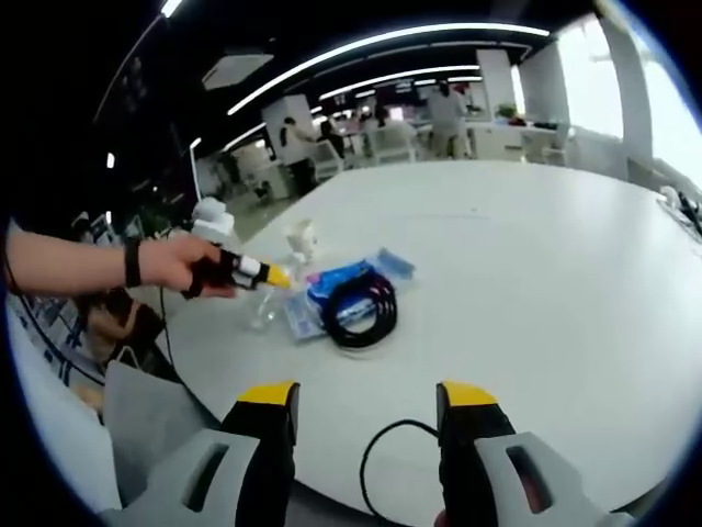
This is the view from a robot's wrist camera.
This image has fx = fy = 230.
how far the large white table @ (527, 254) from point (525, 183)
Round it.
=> around 17 inches
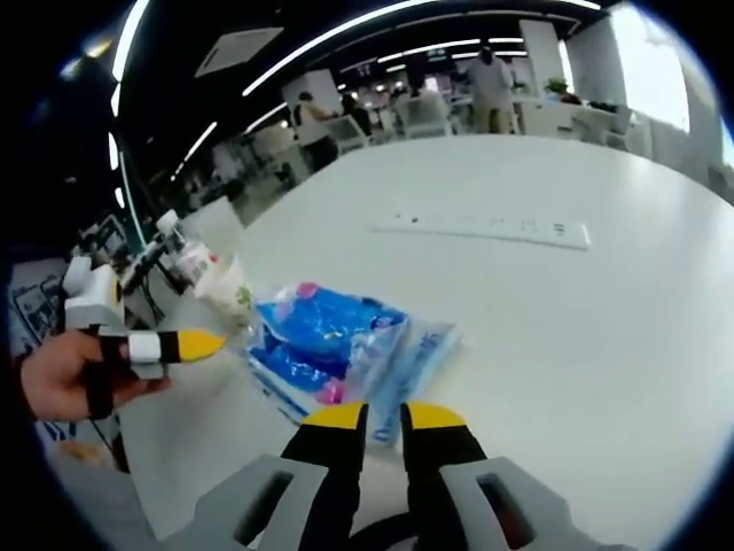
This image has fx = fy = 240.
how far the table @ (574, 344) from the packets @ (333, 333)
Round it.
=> around 8 inches
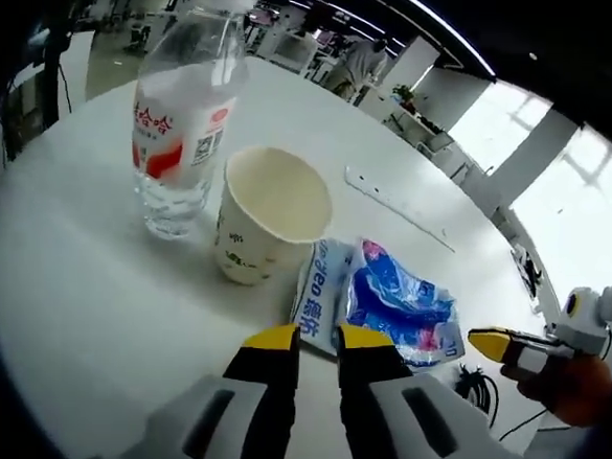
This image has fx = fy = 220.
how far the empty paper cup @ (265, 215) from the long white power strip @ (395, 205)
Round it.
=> around 11 inches
